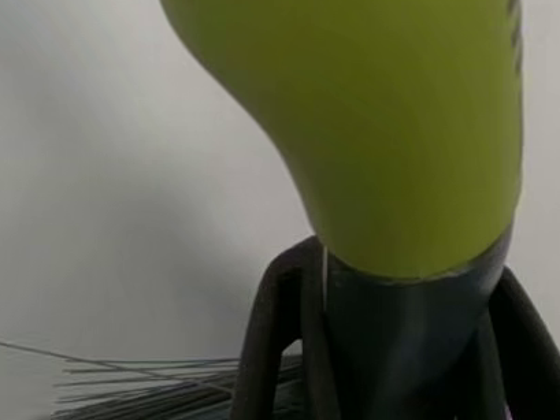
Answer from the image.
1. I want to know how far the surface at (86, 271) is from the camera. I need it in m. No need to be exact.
The depth is 0.21 metres.
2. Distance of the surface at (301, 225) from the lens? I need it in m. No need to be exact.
0.20 metres from the camera.
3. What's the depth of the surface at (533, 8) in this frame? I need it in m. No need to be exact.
Approximately 0.19 metres.
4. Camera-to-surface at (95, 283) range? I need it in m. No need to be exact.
It's about 0.21 metres away.
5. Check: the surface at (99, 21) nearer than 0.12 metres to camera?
No
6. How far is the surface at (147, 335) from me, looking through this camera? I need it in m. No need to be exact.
0.21 metres from the camera.
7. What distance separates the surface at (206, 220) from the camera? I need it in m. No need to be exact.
Around 0.20 metres.
